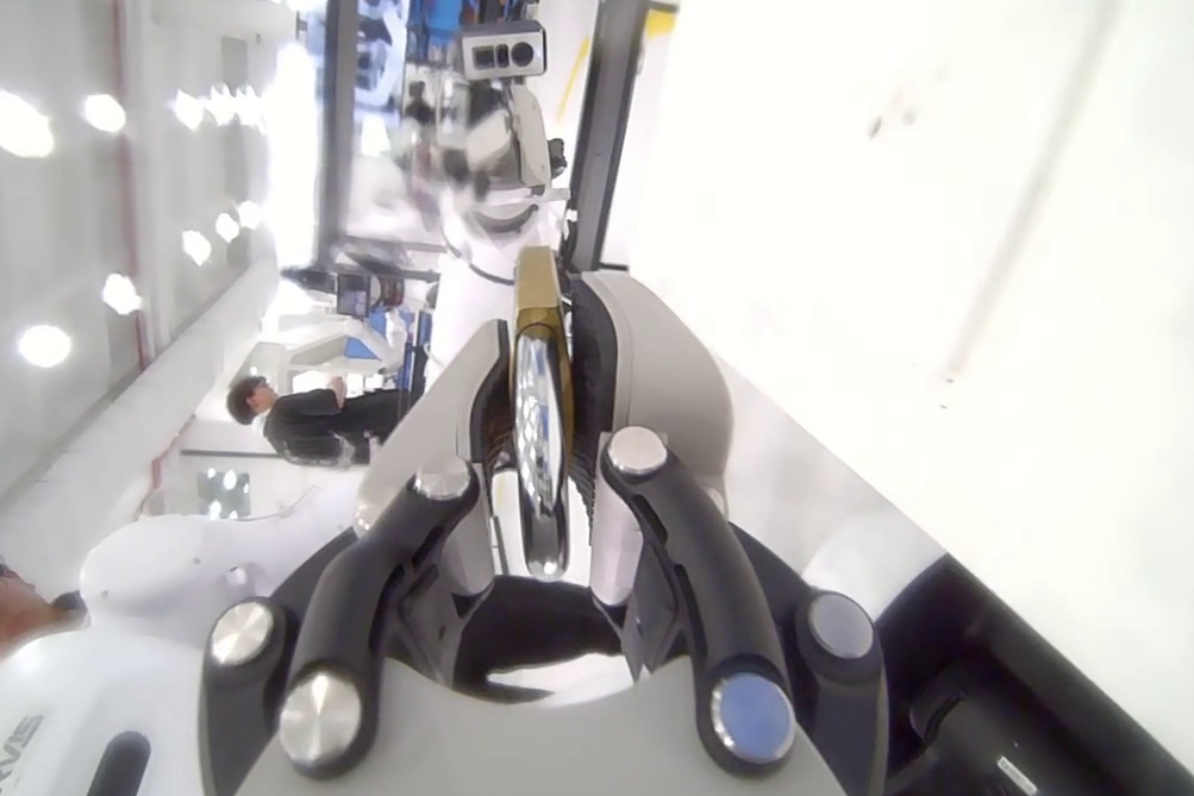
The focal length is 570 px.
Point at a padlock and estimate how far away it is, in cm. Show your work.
Position in the image: (541, 359)
Opposite edges: (513, 412), (571, 409)
Span in the image = √((571 - 513)² + (412 - 409)²) = 58 px
Actual span ≈ 1.0 cm
Distance from the camera = focal length · actual span / span in the image = 570 · 1.0 / 58 = 9.8 cm
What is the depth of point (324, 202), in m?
1.62
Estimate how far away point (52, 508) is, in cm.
400.8
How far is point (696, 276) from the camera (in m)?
0.56
